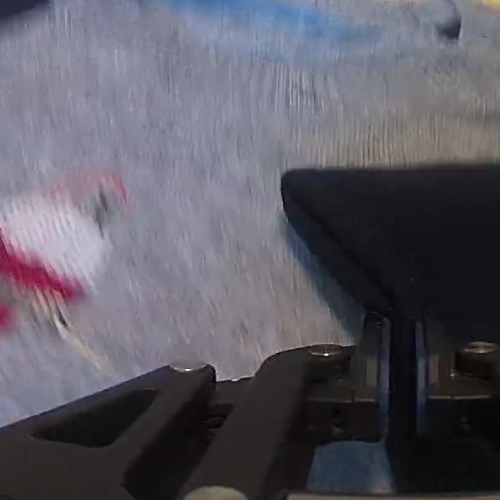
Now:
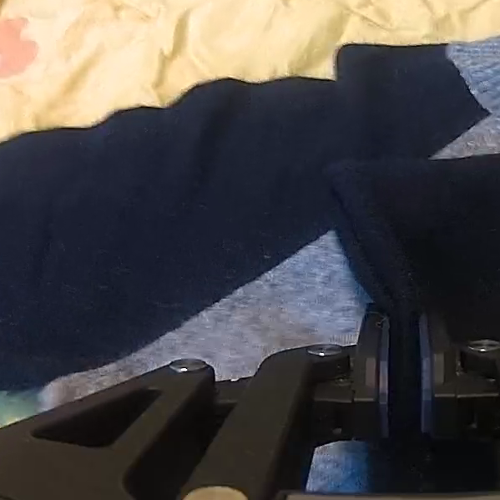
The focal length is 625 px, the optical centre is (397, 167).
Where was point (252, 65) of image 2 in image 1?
out of view
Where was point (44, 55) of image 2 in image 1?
out of view
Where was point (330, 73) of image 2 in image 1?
out of view
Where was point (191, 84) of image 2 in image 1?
out of view
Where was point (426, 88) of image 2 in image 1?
out of view
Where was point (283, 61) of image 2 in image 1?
out of view
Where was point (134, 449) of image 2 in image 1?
on the gripper
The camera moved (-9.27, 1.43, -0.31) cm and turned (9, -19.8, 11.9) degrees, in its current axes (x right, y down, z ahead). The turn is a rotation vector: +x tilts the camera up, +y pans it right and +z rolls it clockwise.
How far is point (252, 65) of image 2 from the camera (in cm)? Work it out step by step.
Same point in image 1: out of view, so can't triangulate
Depth by eye ≈ 27.8 cm
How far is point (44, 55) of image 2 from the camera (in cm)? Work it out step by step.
Same point in image 1: out of view, so can't triangulate
Depth by eye ≈ 30.5 cm
